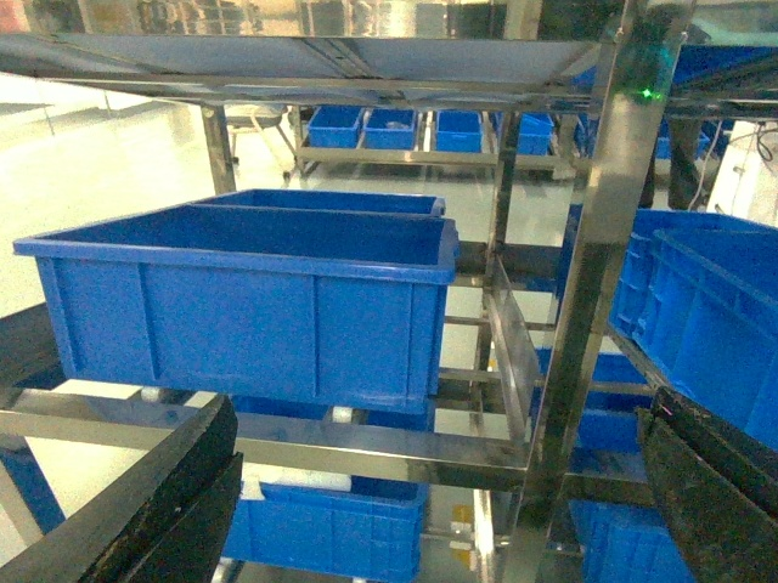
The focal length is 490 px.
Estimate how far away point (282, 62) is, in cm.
48.0
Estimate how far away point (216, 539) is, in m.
0.089
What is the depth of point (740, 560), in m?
0.075
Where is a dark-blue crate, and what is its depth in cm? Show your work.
Position in the image: (243, 304)
Edges: (39, 271), (444, 308)
Size in pixels = √((444 - 39)² + (308 - 271)²) = 407 px
Physical size ≈ 43.7 cm
Depth = focal length × physical size / size in pixels = 490 × 43.7 / 407 = 52.6 cm
